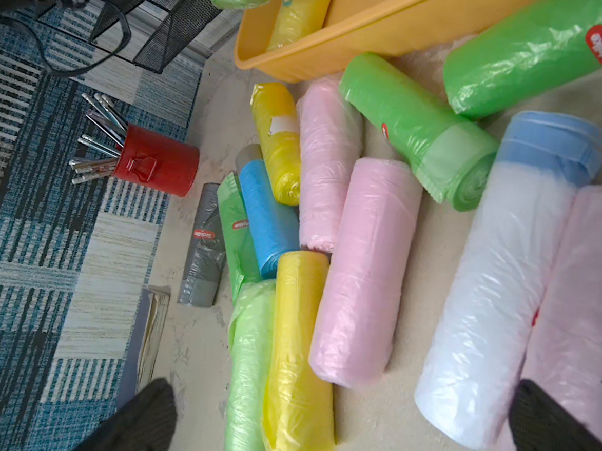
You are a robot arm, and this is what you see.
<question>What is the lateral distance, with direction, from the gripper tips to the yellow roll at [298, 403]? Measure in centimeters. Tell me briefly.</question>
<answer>Something like 3.1 centimetres left.</answer>
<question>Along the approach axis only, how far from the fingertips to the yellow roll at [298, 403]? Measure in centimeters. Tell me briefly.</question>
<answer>Looks like 9.3 centimetres.</answer>
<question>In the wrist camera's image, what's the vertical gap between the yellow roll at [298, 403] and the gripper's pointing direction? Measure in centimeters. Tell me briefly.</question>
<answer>Just 13.4 centimetres down.</answer>
